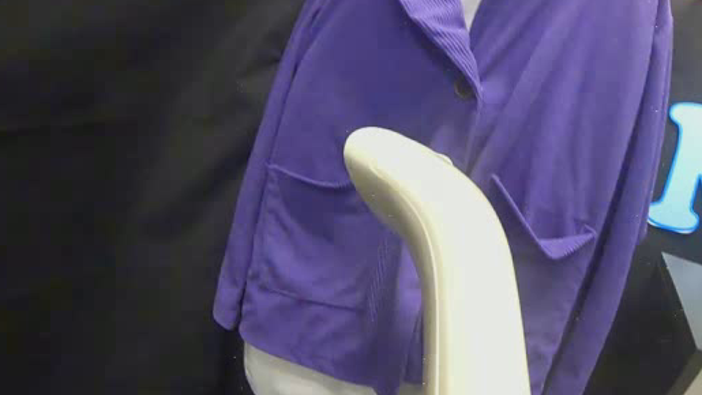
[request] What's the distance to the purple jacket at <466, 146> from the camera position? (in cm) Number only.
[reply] 34.5
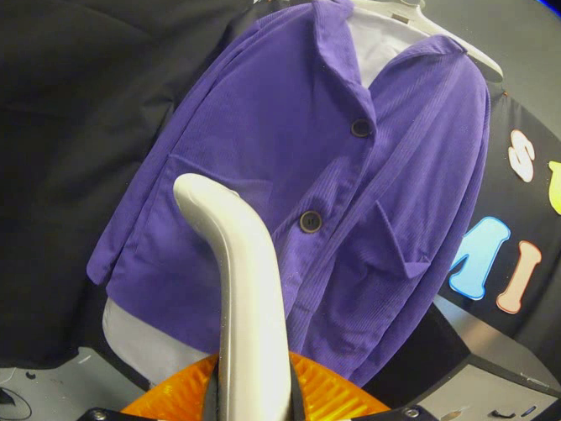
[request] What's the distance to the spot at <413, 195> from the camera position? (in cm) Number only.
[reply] 26.5
